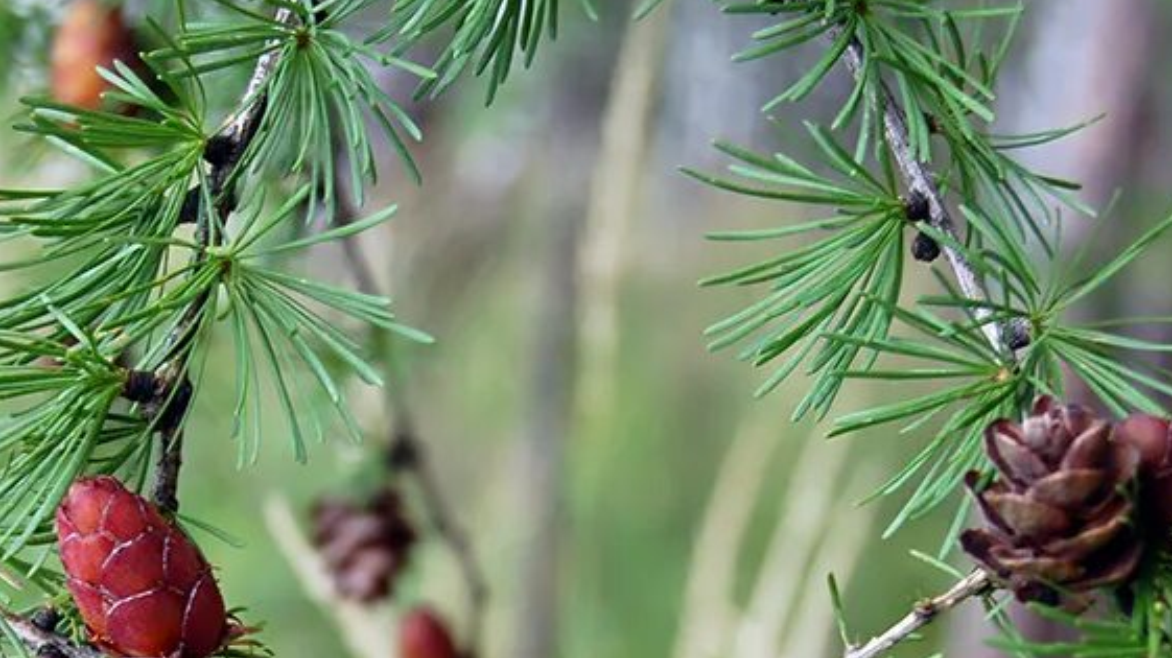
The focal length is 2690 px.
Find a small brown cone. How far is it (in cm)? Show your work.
Location: (1058, 506)
Edge pixels: (1056, 400), (1060, 600)
Size in pixels = sqrt((1060 - 1056)^2 + (600 - 400)^2) = 200 px
True size ≈ 2.5 cm
Distance from the camera = focal length * true size / size in pixels = 2690 * 2.5 / 200 = 33.6 cm
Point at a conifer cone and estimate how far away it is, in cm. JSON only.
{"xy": [138, 581], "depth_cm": 34.9}
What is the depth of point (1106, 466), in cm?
33.1
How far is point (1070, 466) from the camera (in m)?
0.330
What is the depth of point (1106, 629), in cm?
34.8
